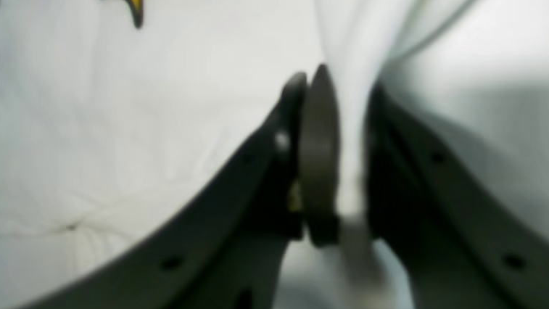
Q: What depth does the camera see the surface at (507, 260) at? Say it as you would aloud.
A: Six centimetres.
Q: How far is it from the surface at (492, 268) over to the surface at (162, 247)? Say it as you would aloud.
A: Five centimetres.
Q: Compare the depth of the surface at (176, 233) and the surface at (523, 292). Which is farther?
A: The surface at (176, 233).
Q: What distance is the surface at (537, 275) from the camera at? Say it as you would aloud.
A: Five centimetres.
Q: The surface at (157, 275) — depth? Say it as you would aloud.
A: Six centimetres.
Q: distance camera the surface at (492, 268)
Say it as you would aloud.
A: Five centimetres.
